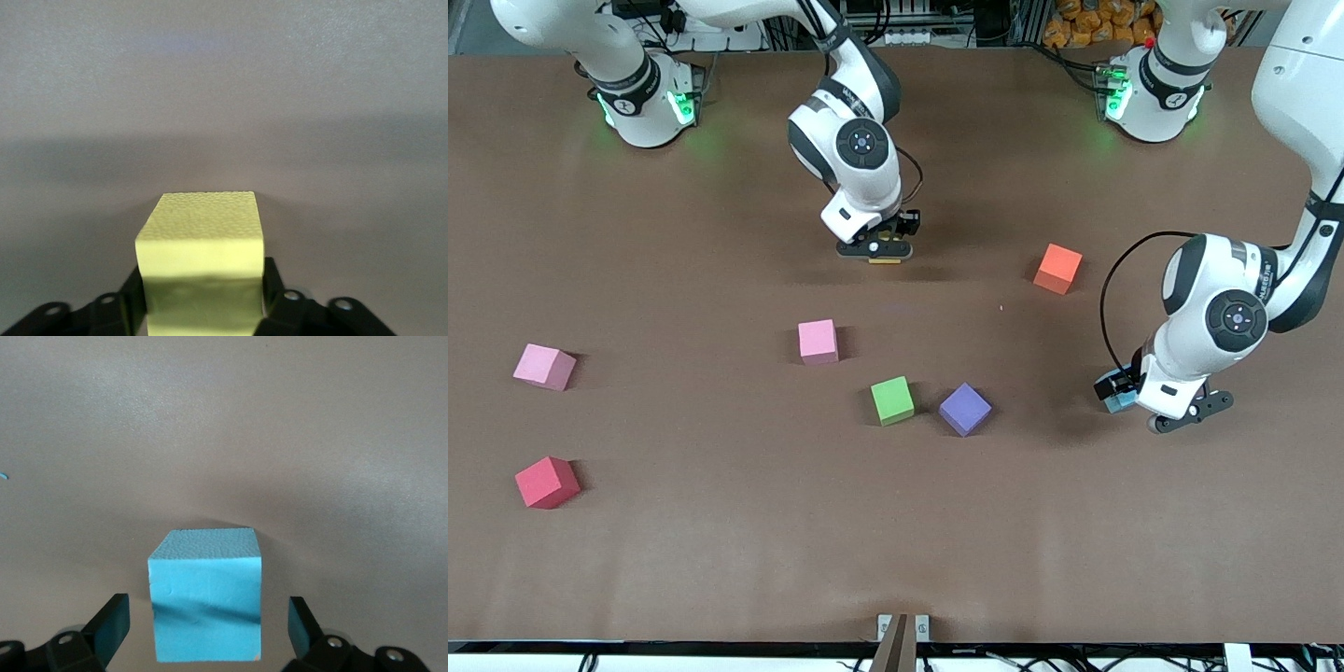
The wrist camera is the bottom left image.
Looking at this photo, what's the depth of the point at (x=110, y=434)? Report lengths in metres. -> 0.183
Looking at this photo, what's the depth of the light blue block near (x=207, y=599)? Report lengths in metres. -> 0.141
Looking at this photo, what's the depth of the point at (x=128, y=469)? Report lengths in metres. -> 0.187
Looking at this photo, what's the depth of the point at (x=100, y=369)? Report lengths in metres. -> 0.175
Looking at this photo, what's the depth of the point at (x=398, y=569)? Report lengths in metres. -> 0.197
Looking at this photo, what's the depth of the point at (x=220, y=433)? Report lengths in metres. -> 0.181
